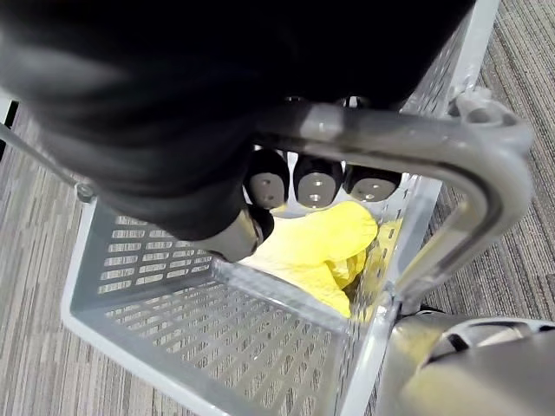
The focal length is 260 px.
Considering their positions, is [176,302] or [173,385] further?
[176,302]

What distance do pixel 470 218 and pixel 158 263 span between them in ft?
0.949

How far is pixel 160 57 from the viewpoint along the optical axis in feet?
0.136

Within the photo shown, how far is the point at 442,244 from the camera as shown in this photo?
0.251 feet

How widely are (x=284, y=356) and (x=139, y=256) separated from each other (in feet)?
0.587

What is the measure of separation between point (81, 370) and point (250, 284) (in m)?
0.726

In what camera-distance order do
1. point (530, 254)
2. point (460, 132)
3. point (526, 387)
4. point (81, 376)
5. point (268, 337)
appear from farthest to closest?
point (81, 376), point (530, 254), point (268, 337), point (526, 387), point (460, 132)

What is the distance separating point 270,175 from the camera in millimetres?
86

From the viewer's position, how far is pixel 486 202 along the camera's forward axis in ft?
0.183

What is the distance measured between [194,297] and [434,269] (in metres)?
0.290

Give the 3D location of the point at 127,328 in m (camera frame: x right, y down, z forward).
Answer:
(-0.141, 0.109, 0.255)

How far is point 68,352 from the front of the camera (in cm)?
77.8

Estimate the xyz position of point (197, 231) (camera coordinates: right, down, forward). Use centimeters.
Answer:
(-2.2, 0.4, 7.7)

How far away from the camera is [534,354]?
2.78 inches

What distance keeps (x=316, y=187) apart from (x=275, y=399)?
19.6cm

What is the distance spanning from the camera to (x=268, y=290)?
35.1cm

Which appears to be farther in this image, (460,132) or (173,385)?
(173,385)

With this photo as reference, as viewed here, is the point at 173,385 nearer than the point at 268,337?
Yes

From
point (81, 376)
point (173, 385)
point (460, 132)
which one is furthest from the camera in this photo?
point (81, 376)

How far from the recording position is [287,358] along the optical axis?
0.826 ft

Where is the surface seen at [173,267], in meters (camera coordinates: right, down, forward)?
(-0.115, 0.058, 0.305)

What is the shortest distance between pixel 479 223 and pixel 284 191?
0.185ft

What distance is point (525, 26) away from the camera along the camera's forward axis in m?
0.495
